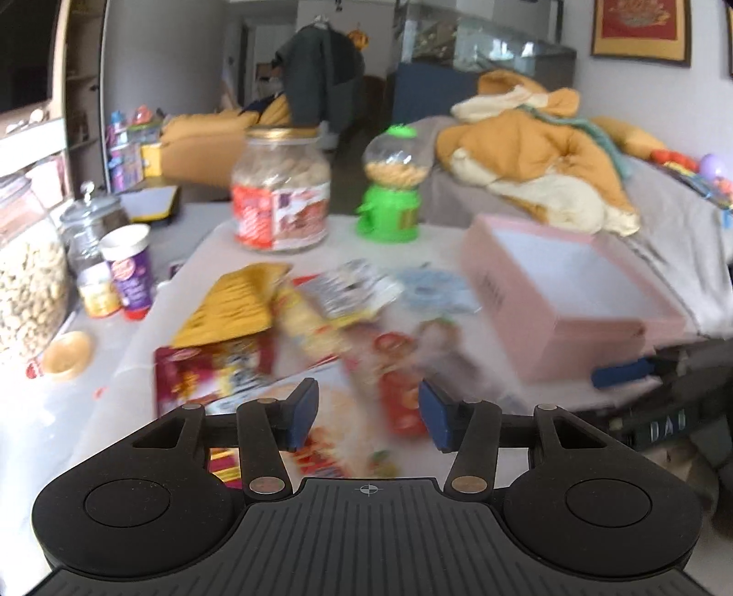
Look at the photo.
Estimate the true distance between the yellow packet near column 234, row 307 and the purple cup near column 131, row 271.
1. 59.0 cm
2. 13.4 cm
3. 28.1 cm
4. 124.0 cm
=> 3. 28.1 cm
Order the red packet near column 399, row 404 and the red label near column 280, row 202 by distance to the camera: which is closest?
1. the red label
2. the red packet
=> 2. the red packet
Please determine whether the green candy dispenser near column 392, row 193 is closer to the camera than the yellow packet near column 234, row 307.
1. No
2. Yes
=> 1. No
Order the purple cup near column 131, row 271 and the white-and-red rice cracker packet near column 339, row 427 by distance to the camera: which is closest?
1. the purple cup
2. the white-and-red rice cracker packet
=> 2. the white-and-red rice cracker packet
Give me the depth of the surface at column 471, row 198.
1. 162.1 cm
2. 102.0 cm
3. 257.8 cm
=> 2. 102.0 cm
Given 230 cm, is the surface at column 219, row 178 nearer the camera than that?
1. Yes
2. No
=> 1. Yes
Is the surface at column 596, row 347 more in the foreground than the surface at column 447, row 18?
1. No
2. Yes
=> 2. Yes
